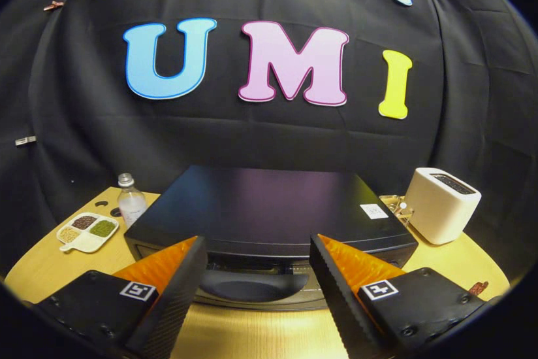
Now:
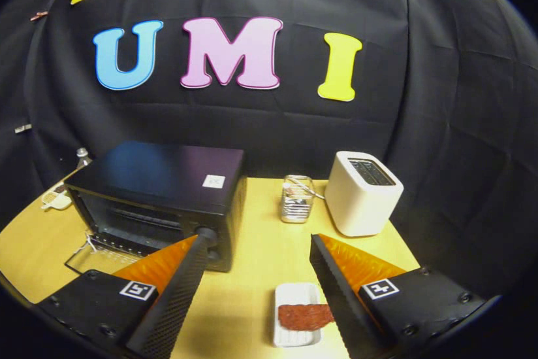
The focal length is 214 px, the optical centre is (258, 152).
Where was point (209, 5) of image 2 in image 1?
[269, 8]
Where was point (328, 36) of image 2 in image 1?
[385, 53]
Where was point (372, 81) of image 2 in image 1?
[418, 98]
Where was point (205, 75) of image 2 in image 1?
[269, 87]
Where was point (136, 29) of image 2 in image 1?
[182, 26]
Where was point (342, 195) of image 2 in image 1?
[434, 207]
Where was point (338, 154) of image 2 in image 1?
[418, 171]
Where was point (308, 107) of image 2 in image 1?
[369, 125]
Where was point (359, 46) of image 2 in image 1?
[410, 63]
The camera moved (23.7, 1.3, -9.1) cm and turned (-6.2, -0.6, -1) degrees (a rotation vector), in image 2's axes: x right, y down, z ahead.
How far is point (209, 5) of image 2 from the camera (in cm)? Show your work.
In image 1: (269, 8)
Lens distortion: too large to triangulate
Depth by eye ≈ 59.9 cm
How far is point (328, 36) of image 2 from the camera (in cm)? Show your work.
In image 1: (385, 53)
Lens distortion: too large to triangulate
Depth by eye ≈ 68.0 cm
